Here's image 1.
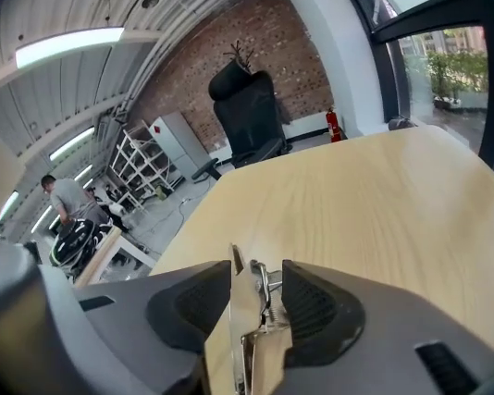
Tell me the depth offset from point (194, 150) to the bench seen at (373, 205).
-263 centimetres.

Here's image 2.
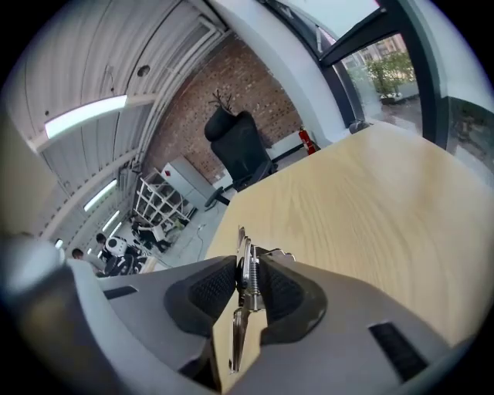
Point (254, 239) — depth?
25 centimetres.

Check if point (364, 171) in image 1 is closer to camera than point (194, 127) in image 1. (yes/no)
Yes.

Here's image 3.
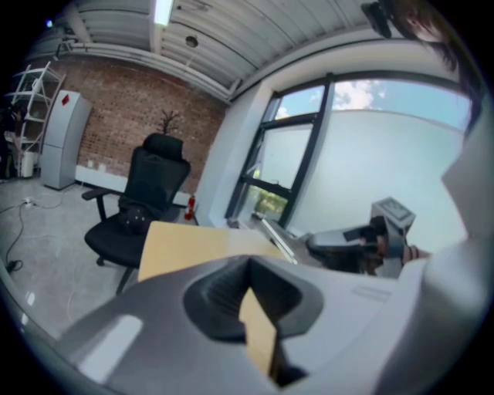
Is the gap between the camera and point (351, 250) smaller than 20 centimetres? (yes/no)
Yes.

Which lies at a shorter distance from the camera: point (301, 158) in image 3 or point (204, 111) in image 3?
Point (301, 158) in image 3.

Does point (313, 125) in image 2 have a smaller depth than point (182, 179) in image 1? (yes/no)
Yes.

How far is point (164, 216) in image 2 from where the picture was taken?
368 centimetres.

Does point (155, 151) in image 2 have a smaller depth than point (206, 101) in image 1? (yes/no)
No.

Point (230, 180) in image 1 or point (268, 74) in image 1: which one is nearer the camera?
Point (230, 180) in image 1.

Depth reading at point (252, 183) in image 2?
56 centimetres.

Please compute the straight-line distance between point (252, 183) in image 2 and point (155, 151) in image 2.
378 centimetres.

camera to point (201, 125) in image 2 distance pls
221 centimetres.

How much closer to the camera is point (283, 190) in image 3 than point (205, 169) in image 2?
183 centimetres.

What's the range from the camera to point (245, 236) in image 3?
66 centimetres.

